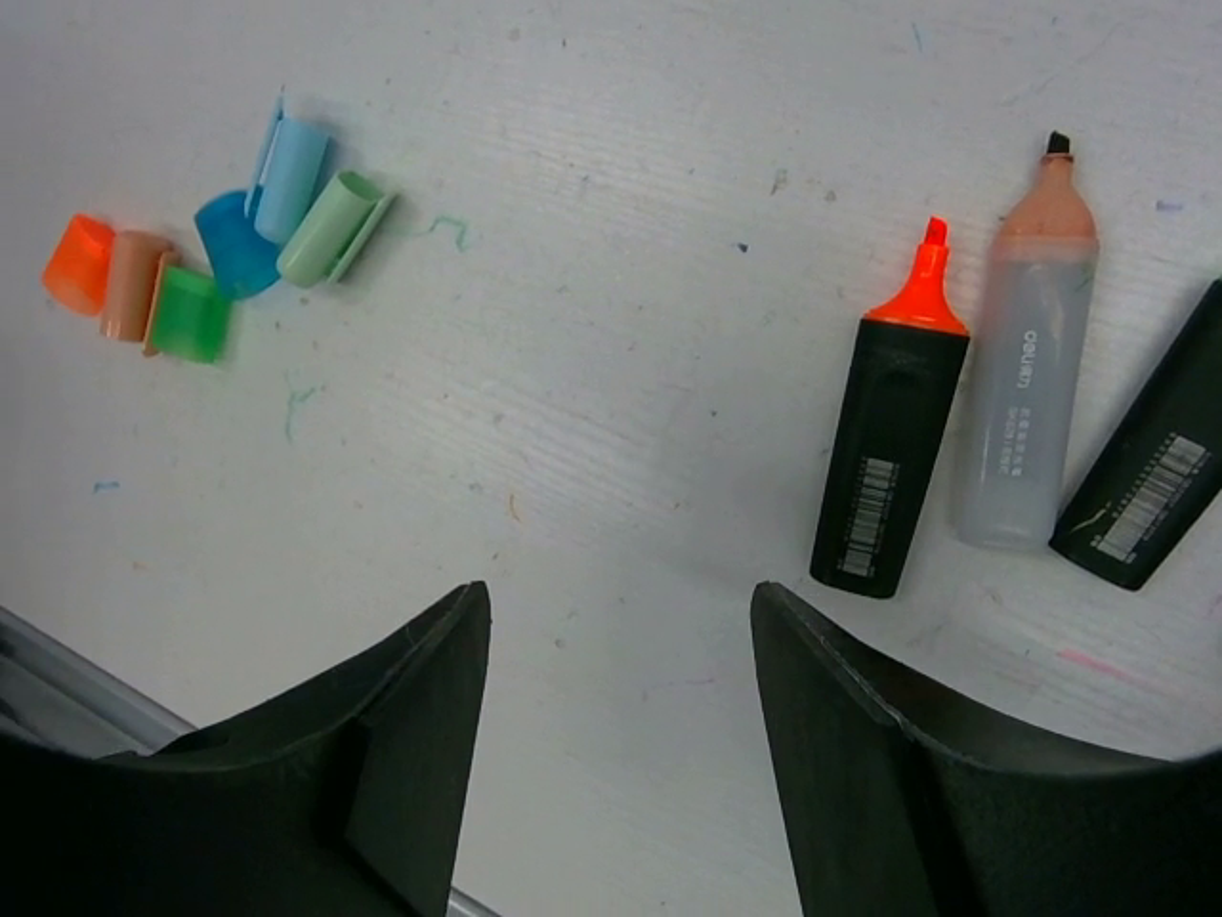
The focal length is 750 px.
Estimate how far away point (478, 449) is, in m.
0.25
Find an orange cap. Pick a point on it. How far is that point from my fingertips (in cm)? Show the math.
Where the fingertips would meet: pixel (619, 560), depth ≈ 14.9 cm
Orange cap: pixel (73, 277), depth ≈ 28.5 cm
Ahead = object depth - fingertip depth = 28.5 - 14.9 = 13.6 cm
Right of the fingertips ≈ -21.1 cm
Down from the fingertips ≈ -9.2 cm
Straight-line distance = sqrt(ahead^2 + right^2 + down^2) = sqrt(13.6^2 + (-21.1)^2 + (-9.2)^2) = 26.7 cm
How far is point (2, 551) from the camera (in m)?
0.34
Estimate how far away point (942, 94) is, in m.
0.19
